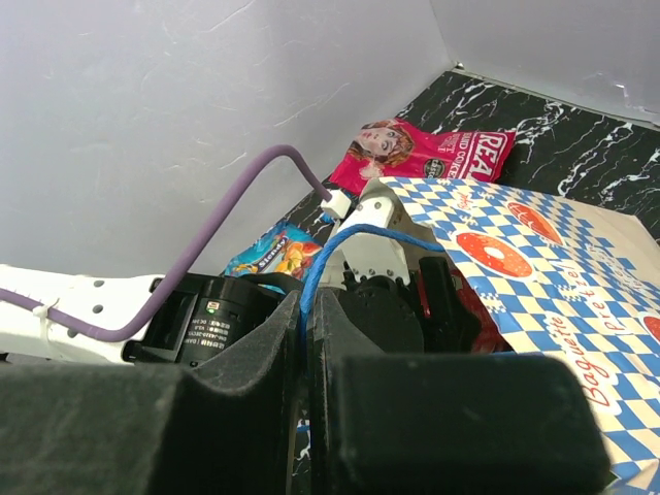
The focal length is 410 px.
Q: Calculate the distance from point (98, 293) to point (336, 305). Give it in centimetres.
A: 20.8
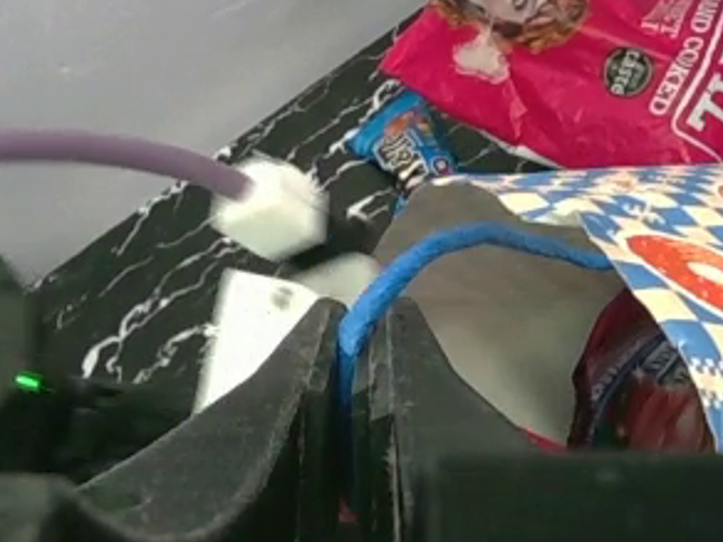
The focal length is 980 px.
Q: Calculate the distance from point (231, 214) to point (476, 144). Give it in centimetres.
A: 49.9
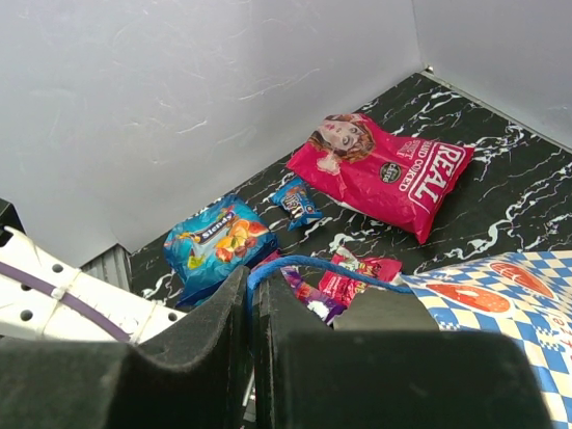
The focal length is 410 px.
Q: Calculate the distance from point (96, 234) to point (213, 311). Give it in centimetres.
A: 78.4
